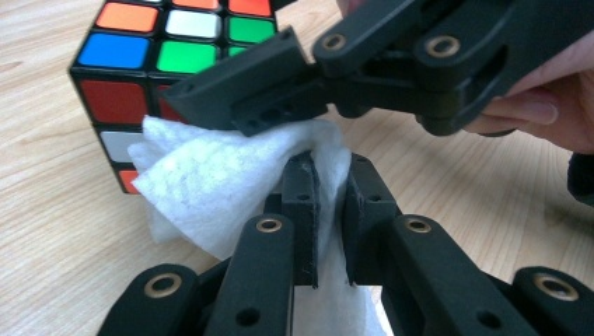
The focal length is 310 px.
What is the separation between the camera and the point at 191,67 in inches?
2.95

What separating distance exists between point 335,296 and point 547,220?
6.22 inches

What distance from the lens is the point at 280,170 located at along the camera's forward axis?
0.320ft

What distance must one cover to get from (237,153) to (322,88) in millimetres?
33

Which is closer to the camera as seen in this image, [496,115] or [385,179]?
[496,115]

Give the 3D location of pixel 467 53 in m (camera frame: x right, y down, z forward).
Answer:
(0.026, -0.018, 0.047)

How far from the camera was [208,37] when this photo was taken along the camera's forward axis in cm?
8.3

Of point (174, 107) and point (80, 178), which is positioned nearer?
point (174, 107)

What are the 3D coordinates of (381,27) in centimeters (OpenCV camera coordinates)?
(1.6, -2.6, 5.6)

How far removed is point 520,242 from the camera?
16.2 centimetres

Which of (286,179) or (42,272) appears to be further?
(42,272)

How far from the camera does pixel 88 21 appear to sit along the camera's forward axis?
20.5cm

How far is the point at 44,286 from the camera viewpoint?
113 millimetres

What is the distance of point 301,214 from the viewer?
0.263 feet

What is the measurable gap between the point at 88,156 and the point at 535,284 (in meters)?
0.175

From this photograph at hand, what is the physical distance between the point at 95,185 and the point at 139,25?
0.091 m

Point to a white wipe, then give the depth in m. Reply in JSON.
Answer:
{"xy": [210, 182], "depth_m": 0.089}

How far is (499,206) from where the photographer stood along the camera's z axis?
0.572ft
